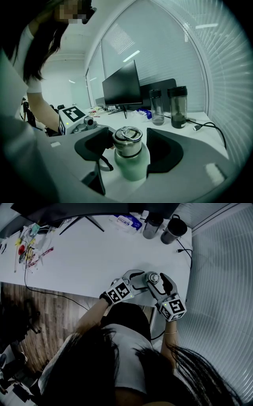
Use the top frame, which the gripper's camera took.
Measured from the camera, point (122, 64) sits behind point (152, 60) by 10.4 in.
The distance between the camera and point (173, 59) comes out to 13.2 in.
When point (82, 82) and point (99, 69) are compared by camera distance, the farther is point (82, 82).
In camera coordinates, point (164, 59) has a depth of 15.1 in.
The range from the camera to point (98, 79) is 53.9 in.
Measured point to point, point (152, 60) and point (98, 79) are 51.2 in apart.
Measured in 3D, the distance from point (164, 59) to point (82, 82) is 125.1 in.
